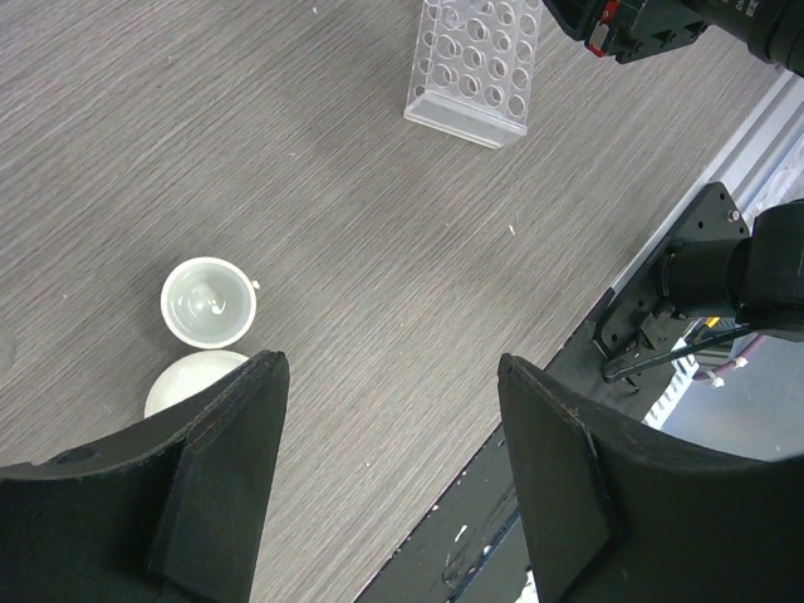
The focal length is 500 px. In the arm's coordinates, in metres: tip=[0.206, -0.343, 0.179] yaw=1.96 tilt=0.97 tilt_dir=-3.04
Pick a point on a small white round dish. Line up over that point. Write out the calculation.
Small white round dish: at (199, 369)
Going straight down, the gripper lands at: (289, 343)
Offset right in the picture ≈ -0.052 m
Offset up in the picture ≈ -0.012 m
Picture right, in the arm's axes = (cos(yaw), sin(yaw)) = (cos(1.96), sin(1.96)) = (-0.379, 0.925)
Picture up, in the arm's axes = (-sin(yaw), cos(yaw)) = (-0.925, -0.379)
Move = offset right * picture right + offset up * picture up = -0.052 * (-0.379, 0.925) + (-0.012) * (-0.925, -0.379) = (0.031, -0.044) m
Goal = tip + move = (0.206, -0.343) + (0.031, -0.044) = (0.237, -0.387) m
Length of the move = sqrt(0.031^2 + (-0.044)^2) = 0.054 m
Lined up before the move (within 0.02 m)? 0.054 >= 0.02, so no
